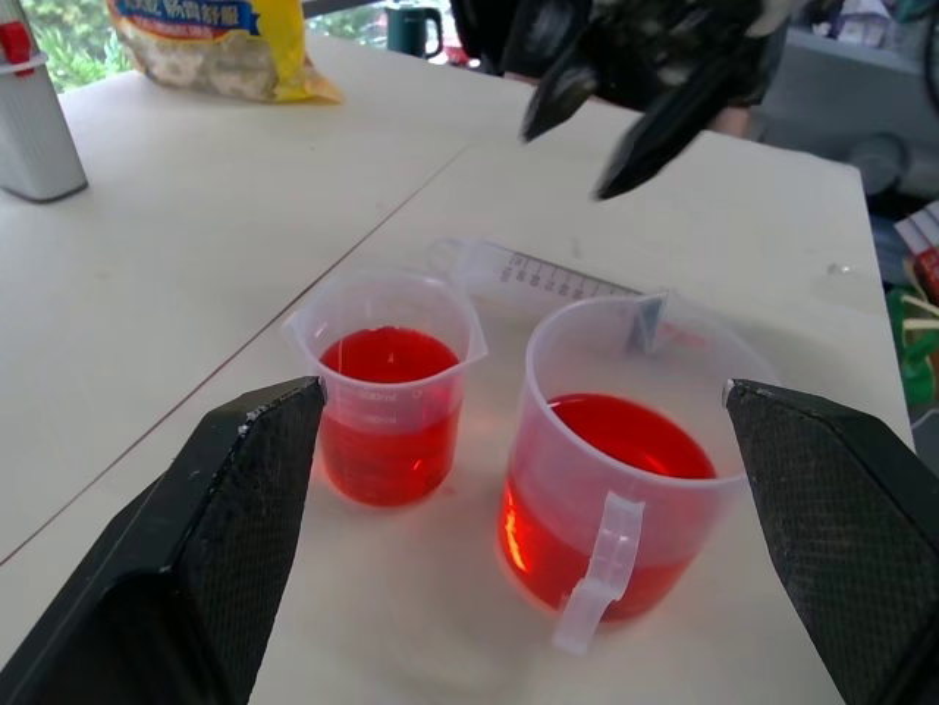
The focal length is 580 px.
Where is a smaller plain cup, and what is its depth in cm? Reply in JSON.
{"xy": [386, 447], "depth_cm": 23.8}
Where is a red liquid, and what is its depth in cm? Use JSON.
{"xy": [618, 426], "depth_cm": 25.6}
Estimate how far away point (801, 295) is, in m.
0.436
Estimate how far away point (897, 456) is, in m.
0.068
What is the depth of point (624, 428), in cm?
25.5
